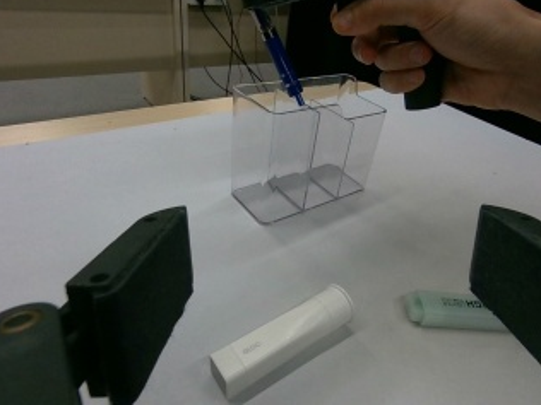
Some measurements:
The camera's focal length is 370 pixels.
Does the white tube at pixel (283, 337) measure less than 1 cm from side to side?
No.

Which object has the greater depth, the green marker at pixel (454, 308) or the white tube at pixel (283, 337)?
green marker

How long is the white tube at pixel (283, 337) at its longest point (centimetres)? Just the number.
8.8

